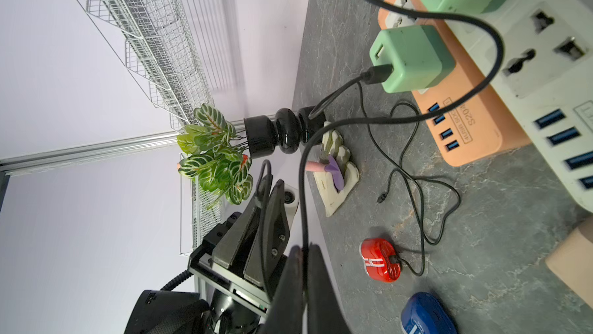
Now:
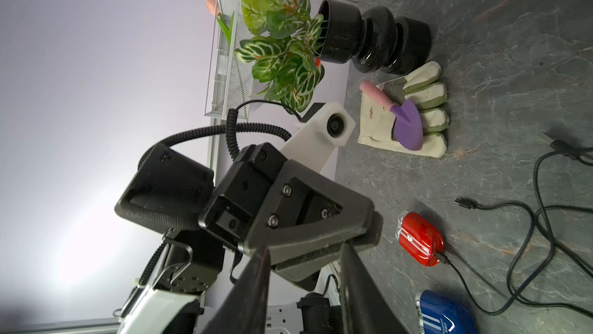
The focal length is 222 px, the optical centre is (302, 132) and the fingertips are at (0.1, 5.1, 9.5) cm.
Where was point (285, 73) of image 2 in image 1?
[222, 173]
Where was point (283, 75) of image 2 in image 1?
[220, 175]
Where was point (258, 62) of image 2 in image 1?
[200, 174]
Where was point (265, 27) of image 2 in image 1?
[198, 148]
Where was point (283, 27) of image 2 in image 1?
[211, 143]
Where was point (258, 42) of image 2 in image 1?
[192, 157]
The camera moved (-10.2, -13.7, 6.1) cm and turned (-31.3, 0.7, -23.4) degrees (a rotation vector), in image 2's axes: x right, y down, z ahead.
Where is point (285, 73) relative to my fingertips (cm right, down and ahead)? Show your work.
Match in image 1: (222, 173)
Lens distortion: small, but non-square pixels can throw off triangulation
Depth ≈ 31.6 cm
Right of the camera ≈ -2.3 cm
Down from the camera ≈ -7.8 cm
From the fingertips = (right, down, depth) - fingertips = (-2.3, -7.8, 31.6) - (0.1, 5.1, 9.5) = (-2.4, -12.9, 22.1) cm
Would the fingertips close on that exact spot? no
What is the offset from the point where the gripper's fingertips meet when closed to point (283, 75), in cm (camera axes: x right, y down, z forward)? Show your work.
Match in image 1: (220, 175)
Lens distortion: small, but non-square pixels can throw off triangulation
Depth ≈ 31.7 cm
Right of the camera ≈ -2.7 cm
Down from the camera ≈ -7.6 cm
From the fingertips = (right, down, depth) - fingertips = (-2.7, -7.6, 31.7) - (0.1, 5.1, 9.5) = (-2.8, -12.7, 22.2) cm
Would the fingertips close on that exact spot? no
